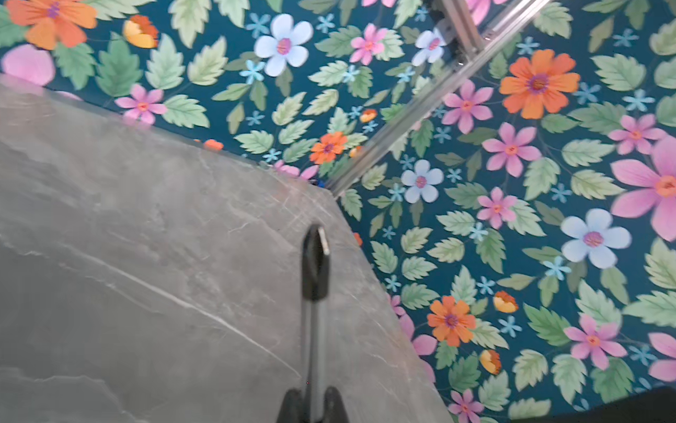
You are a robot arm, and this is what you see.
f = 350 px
[request] How far is the spot at 598,227 beyond the spot at 87,24 as seen from the camera? (Unit: cm) Leave out the unit.
[reply] 23.5
[request] how about the spot at 371,162, is it farther than 40 cm from the camera
Return a boolean.
[reply] True
[request] Which is closer: the spot at 224,285, the spot at 404,228?
[reply] spot at 224,285
[request] Nearer to camera: the spot at 112,215, or the spot at 447,165?
[reply] spot at 112,215
